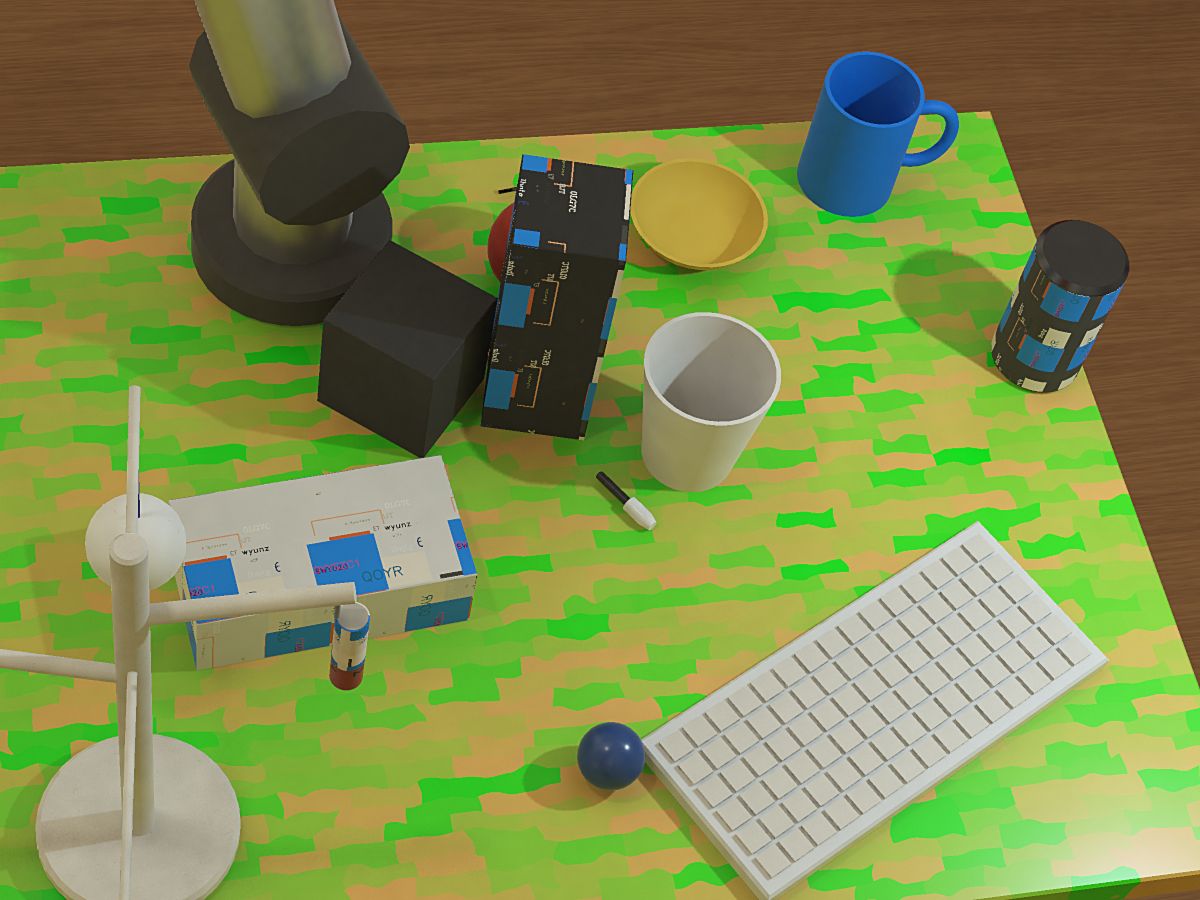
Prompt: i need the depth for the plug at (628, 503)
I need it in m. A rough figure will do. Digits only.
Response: 1.7

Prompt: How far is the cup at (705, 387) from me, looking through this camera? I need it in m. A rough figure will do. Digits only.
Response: 1.7

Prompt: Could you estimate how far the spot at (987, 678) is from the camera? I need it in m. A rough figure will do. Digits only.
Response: 1.6

